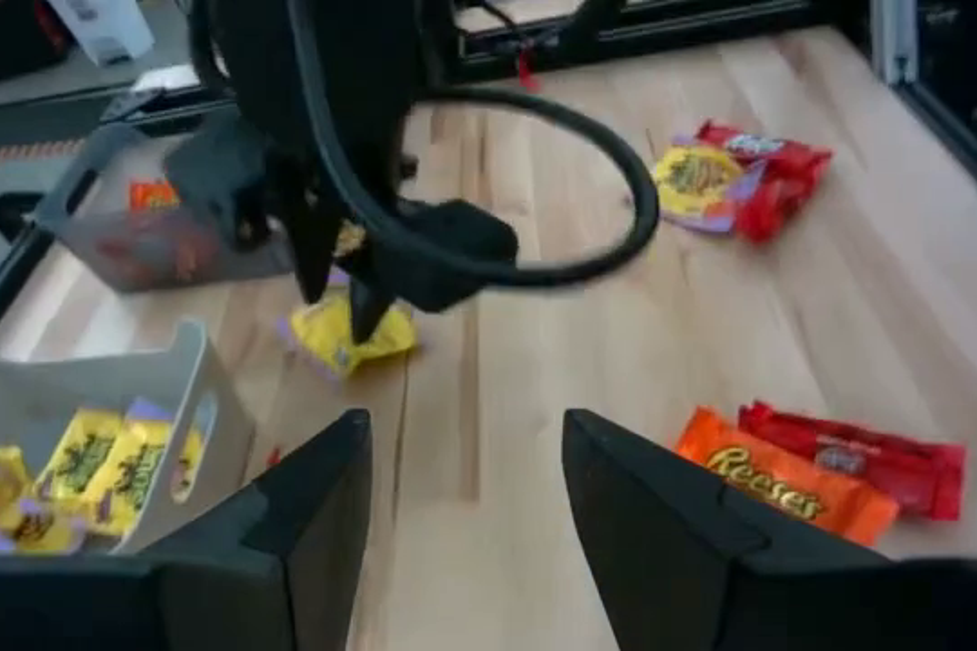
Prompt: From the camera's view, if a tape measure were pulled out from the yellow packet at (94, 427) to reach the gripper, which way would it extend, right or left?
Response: right

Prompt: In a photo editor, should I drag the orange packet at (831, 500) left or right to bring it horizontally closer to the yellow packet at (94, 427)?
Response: left

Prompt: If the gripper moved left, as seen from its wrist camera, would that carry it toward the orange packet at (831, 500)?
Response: no

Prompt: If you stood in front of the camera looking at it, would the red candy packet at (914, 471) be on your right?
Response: no

